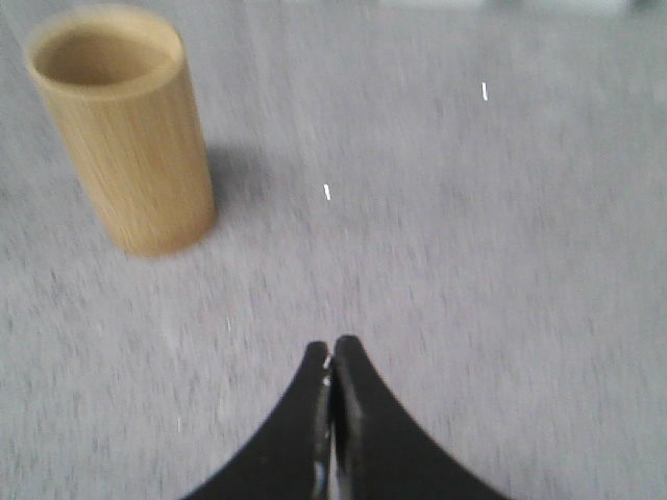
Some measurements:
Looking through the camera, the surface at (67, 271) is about 34 cm away.
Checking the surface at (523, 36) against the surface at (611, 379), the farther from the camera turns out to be the surface at (523, 36).
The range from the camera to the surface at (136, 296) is 33 cm.
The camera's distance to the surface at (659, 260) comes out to 37 cm.
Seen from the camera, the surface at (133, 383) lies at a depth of 29 cm.
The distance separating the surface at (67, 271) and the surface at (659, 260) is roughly 41 cm.
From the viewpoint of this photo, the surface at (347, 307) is 34 cm away.
